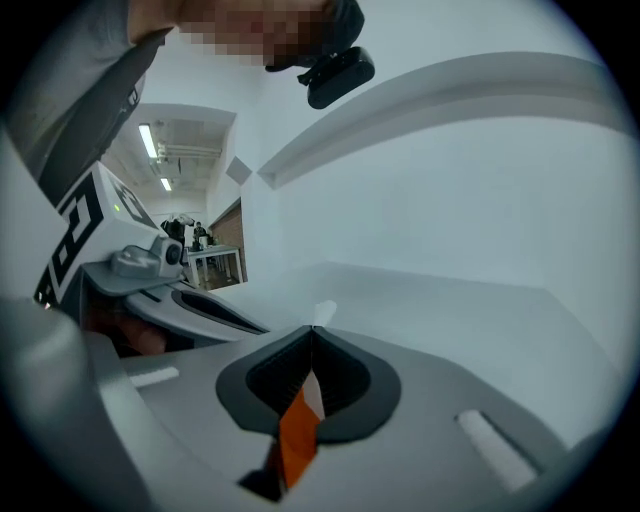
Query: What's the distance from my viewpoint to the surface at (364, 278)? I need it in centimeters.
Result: about 55.3 cm
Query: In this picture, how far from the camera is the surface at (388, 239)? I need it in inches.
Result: about 24.1 in
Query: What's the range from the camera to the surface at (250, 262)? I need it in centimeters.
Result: about 139.0 cm
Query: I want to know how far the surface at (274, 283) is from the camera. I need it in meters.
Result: about 0.567 m
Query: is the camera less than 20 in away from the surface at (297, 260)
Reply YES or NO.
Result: NO
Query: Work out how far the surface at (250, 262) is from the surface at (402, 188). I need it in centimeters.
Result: about 135.7 cm
